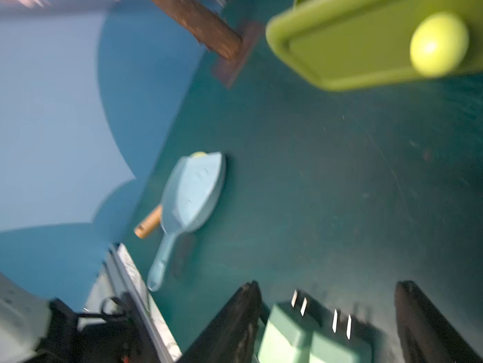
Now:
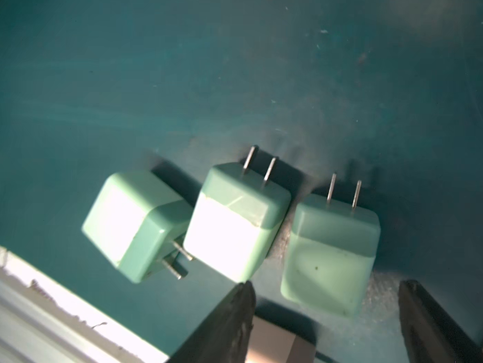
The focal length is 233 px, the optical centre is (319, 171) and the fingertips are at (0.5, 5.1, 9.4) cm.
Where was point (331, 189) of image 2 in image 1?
[335, 322]
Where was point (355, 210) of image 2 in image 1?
[349, 340]
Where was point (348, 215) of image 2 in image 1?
[344, 343]
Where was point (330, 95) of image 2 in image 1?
[340, 255]
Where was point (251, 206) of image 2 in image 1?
[290, 332]
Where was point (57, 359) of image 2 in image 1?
out of view
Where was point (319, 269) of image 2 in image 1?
out of view
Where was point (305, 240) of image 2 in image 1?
[316, 359]
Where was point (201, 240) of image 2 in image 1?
[266, 354]
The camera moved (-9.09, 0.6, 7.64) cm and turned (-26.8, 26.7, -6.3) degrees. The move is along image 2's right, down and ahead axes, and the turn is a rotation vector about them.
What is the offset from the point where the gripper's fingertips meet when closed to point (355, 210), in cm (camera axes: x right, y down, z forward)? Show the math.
Same point in image 1: (349, 340)
Lens distortion: small
Without the rotation = (349, 340) rotated by (26.8, -26.7, 6.3) degrees = (229, 209)
Disparity in x = 229 - 355 = -126 px
Pixels from centre = 229 - 319 = -90 px
Depth = (focal length * move right - pixels from centre * move ahead) / disparity = (233 * (-9.09) - (-90) * 7.64) / (-126) = (-2117.97 - (-687.6)) / (-126) = -1430.37 / (-126) = 11.4 cm
Right of the camera = (x - centre x) * depth / focal length = (355 - 319) * 11.4 / 233 = 1.8 cm
Down from the camera = (y - centre y) * depth / focal length = (210 - 171) * 11.4 / 233 = 1.9 cm
From the fingertips = (right, down, depth) - fingertips = (1.8, 1.9, 11.4) - (0.5, 5.1, 9.4) = (1.3, -3.2, 2.0) cm
Between the fingers? no
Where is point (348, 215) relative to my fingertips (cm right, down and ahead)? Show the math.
Same point in image 1: (344, 343)
Lens distortion: small
Without the rotation = (344, 343) rotated by (26.8, -26.7, 6.3) degrees = (224, 211)
Disparity in x = 224 - 348 = -124 px
Pixels from centre = 224 - 319 = -95 px
Depth = (focal length * move right - pixels from centre * move ahead) / disparity = (233 * (-9.09) - (-95) * 7.64) / (-124) = (-2117.97 - (-725.8)) / (-124) = -1392.17 / (-124) = 11.2 cm
Right of the camera ≈ 1.4 cm
Down from the camera ≈ 1.9 cm
From the fingertips = (right, down, depth) - fingertips = (1.4, 1.9, 11.2) - (0.5, 5.1, 9.4) = (0.9, -3.2, 1.8) cm
Between the fingers? no
